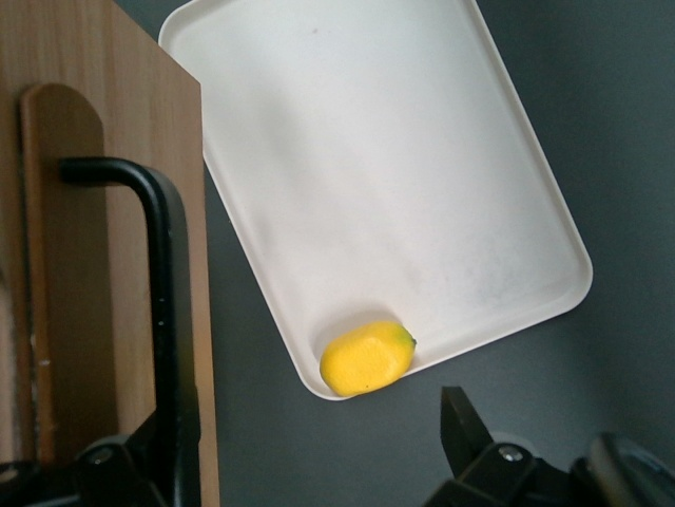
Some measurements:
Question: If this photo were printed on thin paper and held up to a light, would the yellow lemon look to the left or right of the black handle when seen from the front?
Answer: Right.

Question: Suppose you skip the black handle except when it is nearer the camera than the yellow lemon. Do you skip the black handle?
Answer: No.

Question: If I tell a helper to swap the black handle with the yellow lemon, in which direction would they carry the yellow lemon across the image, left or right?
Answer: Left.

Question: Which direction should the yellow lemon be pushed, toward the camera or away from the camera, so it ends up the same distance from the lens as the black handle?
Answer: Toward the camera.

